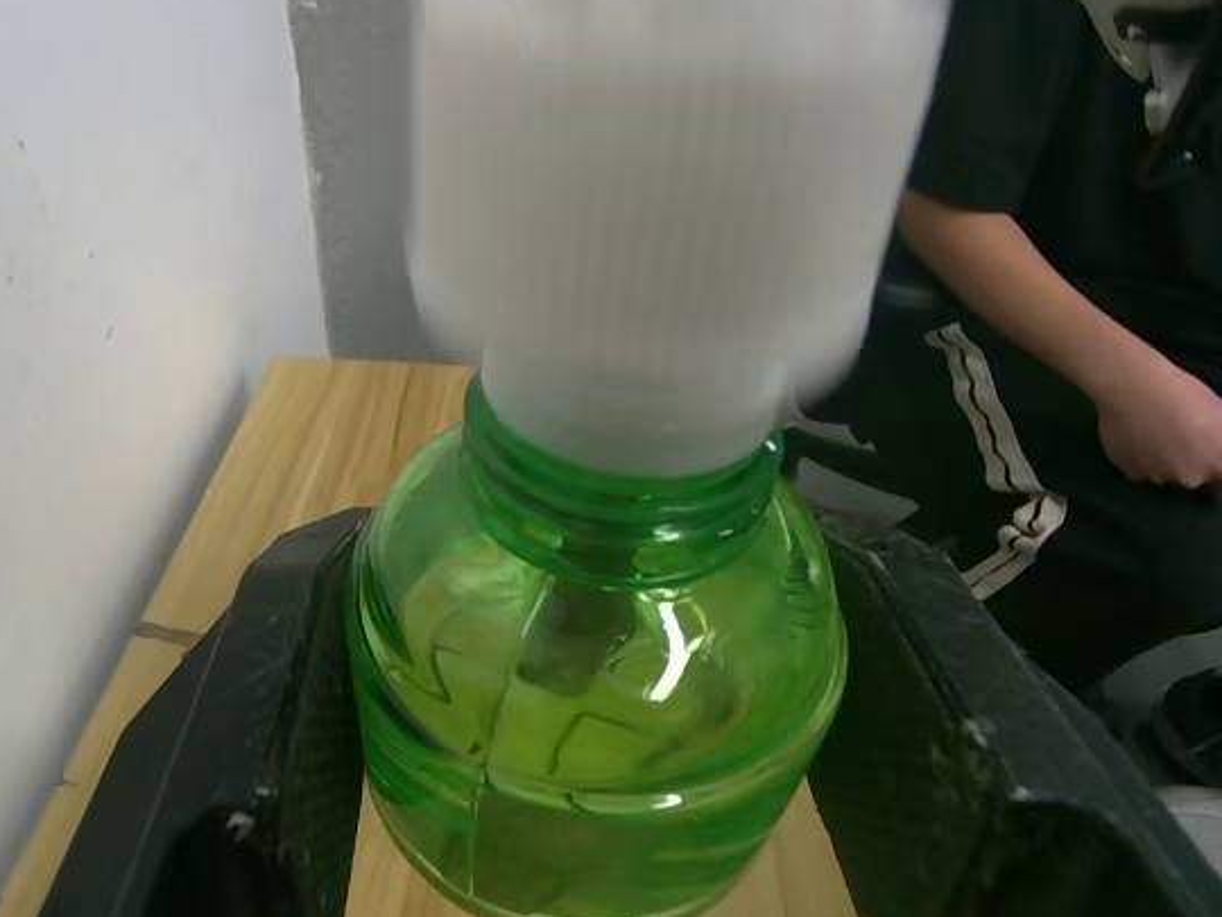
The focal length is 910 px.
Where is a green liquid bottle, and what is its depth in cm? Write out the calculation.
Pixel: (600, 655)
Opposite edges: (348, 627), (828, 722)
Span in pixels = √((828 − 348)² + (722 − 627)²) = 489 px
Physical span ≈ 3.8 cm
Distance = focal length × physical span ÷ span in pixels = 910 × 3.8 ÷ 489 = 7.1 cm
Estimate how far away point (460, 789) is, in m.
0.069
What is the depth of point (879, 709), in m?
0.069
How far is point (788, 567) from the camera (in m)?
0.071
